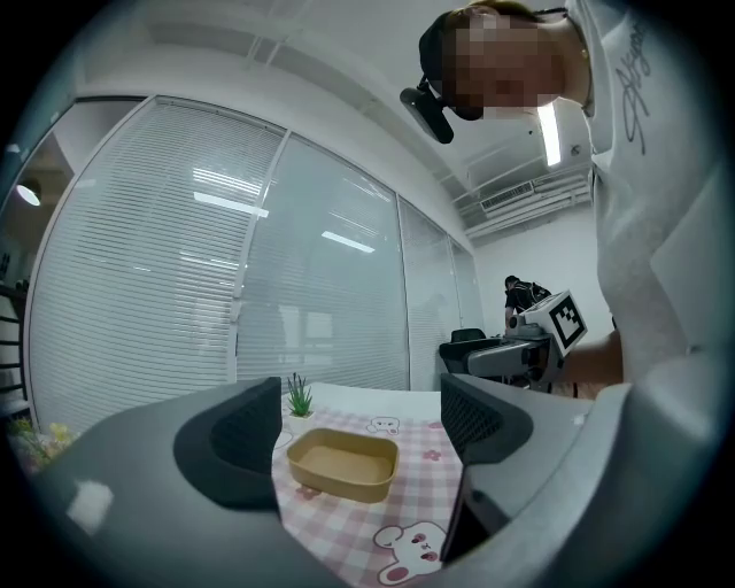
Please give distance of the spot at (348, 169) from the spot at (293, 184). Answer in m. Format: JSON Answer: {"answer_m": 0.562}
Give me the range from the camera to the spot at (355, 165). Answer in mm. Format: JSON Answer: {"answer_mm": 1256}
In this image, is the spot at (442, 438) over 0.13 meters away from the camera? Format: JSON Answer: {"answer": true}
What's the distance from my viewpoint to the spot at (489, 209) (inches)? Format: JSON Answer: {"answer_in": 91.0}
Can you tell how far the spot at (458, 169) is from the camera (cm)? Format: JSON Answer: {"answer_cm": 217.6}
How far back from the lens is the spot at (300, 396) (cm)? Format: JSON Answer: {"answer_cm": 34.5}
